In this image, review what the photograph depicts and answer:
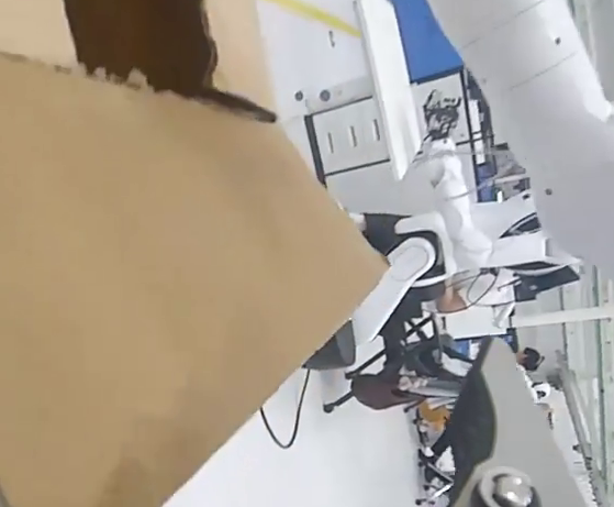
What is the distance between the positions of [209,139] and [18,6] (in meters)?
0.100

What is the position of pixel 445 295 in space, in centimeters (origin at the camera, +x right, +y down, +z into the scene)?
(58.0, 18.2, 233.0)

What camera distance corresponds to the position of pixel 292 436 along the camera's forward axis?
7.834 ft

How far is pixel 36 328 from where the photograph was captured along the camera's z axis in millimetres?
114

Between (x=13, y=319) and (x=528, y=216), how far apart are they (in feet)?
6.546

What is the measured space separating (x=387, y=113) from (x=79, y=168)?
1.584 meters

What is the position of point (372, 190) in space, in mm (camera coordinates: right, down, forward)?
(373, -355, 3199)

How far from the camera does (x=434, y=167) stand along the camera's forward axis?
1.898 m

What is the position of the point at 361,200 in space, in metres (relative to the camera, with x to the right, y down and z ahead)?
(0.315, -0.303, 3.224)

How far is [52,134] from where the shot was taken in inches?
5.71

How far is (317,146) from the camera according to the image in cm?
328.2

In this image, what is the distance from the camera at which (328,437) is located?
110.10 inches

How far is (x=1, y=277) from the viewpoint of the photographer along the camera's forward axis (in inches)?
4.34

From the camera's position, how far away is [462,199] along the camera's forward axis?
188.3 cm

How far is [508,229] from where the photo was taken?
1934mm
